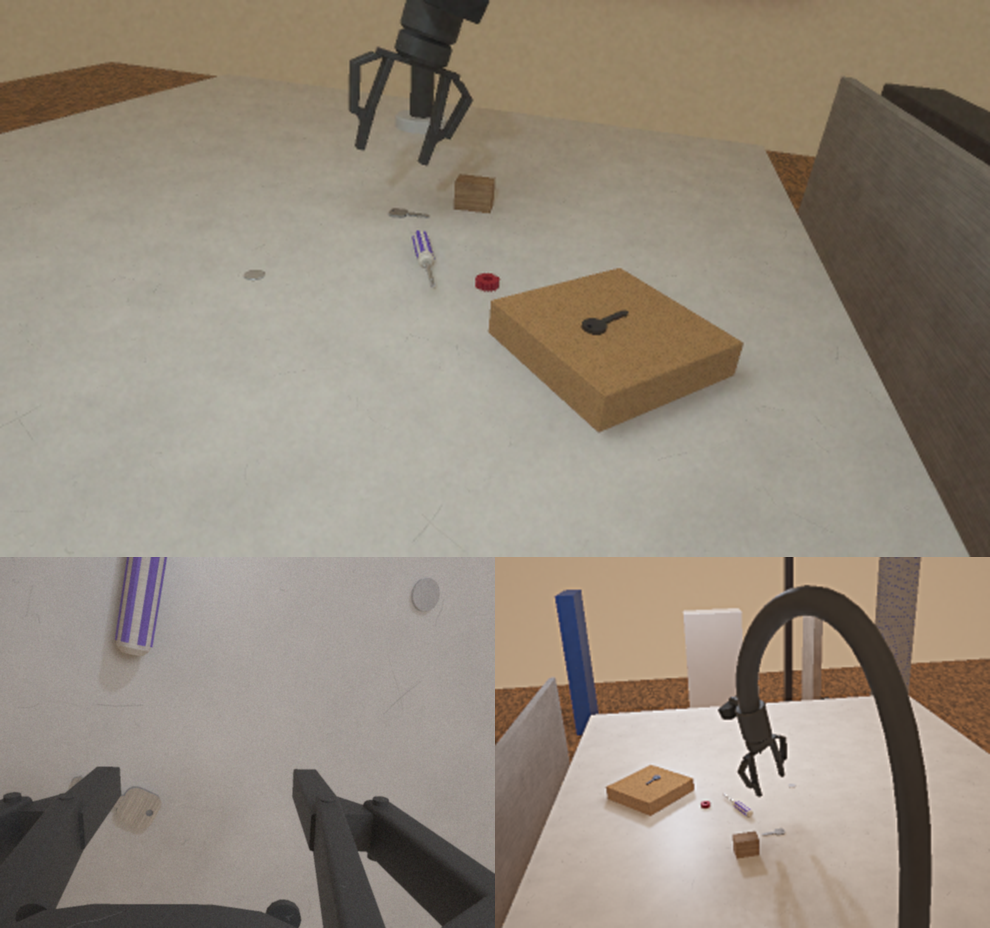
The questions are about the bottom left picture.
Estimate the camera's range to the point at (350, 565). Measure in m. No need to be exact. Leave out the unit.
0.25

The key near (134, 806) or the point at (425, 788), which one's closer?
key near (134, 806)

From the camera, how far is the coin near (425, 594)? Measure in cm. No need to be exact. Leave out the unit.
27

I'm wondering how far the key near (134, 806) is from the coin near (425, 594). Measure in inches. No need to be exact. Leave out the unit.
8

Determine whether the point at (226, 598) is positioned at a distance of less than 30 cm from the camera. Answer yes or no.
Yes

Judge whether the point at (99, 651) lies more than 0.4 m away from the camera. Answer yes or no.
No

